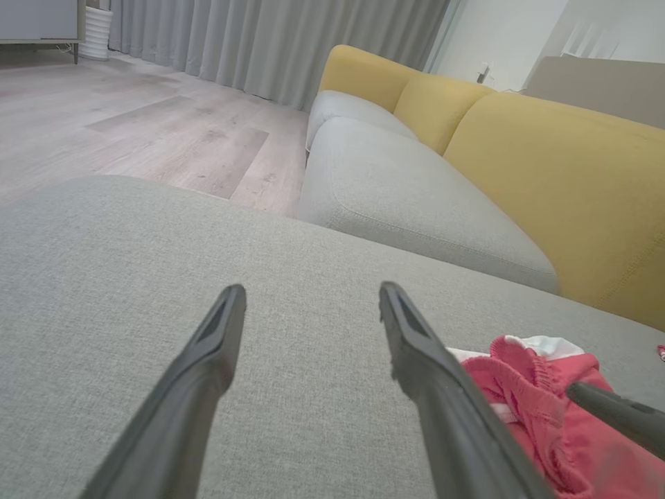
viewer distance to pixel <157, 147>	147.2 cm
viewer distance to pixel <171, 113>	200.3 cm
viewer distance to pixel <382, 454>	20.4 cm
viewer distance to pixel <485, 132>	136.5 cm
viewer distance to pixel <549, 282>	75.8 cm
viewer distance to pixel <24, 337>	19.1 cm
